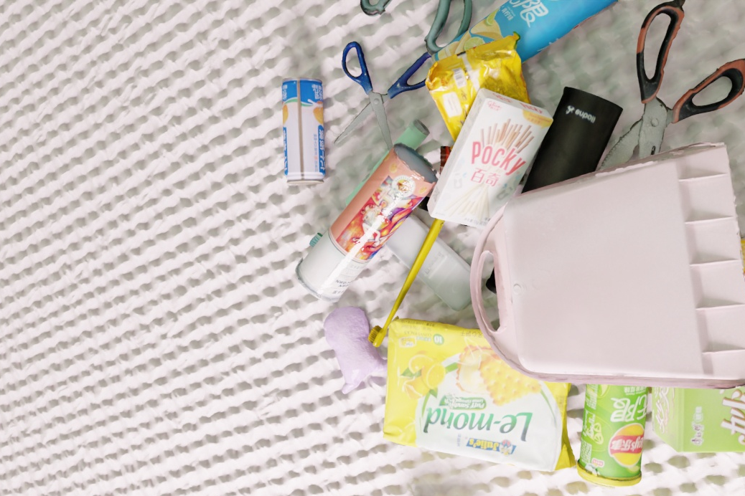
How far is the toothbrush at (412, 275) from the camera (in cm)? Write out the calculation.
Edges: (438, 219), (372, 345)
True size parallel to the image plane ≈ 17.7 cm
Size in the image = √((438 − 372)² + (345 − 219)²) = 142 px
Focal length ≈ 660 px
Distance from the camera = focal length × true size / size in the image = 660 × 17.7 / 142 = 82.3 cm
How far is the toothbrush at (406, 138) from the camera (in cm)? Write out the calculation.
Edges: (419, 120), (311, 246)
True size parallel to the image plane ≈ 21.5 cm
Size in the image = √((419 − 311)² + (246 − 120)²) = 166 px
Distance from the camera = focal length × true size / size in the image = 660 × 21.5 / 166 = 85.5 cm
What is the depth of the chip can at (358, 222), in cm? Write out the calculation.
Edges: (421, 156), (311, 293)
True size parallel to the image plane ≈ 21.9 cm
Size in the image = √((421 − 311)² + (293 − 156)²) = 176 px
Distance from the camera = focal length × true size / size in the image = 660 × 21.9 / 176 = 82.1 cm
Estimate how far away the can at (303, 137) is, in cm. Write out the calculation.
Edges: (301, 79), (305, 184)
True size parallel to the image plane ≈ 13.8 cm
Size in the image = √((305 − 301)² + (184 − 79)²) = 105 px
Distance from the camera = focal length × true size / size in the image = 660 × 13.8 / 105 = 86.7 cm
